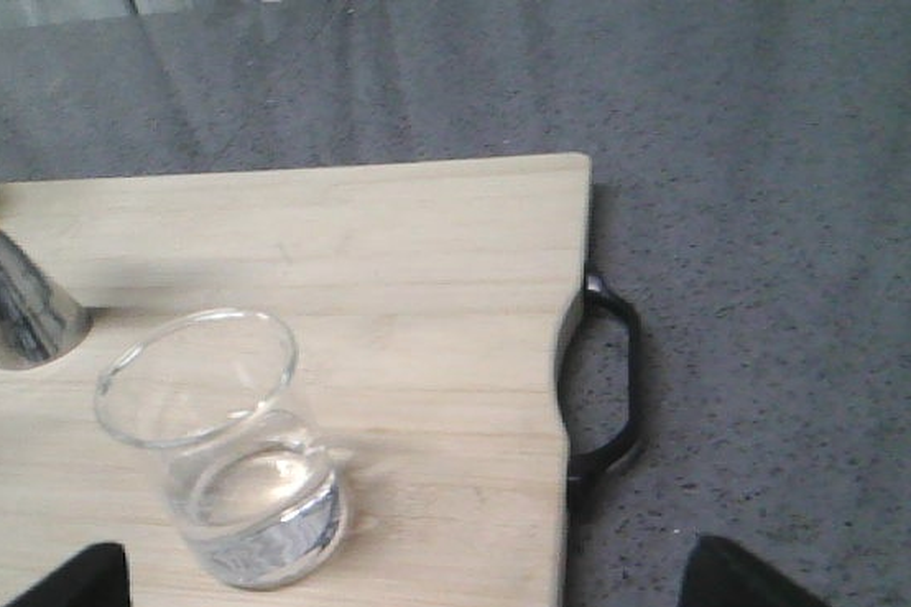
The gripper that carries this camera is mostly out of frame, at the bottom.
To line up with the jigger, the gripper must shift left.
Depth-wise, along the approach, the jigger lies in front of the fingers by 19.7cm.
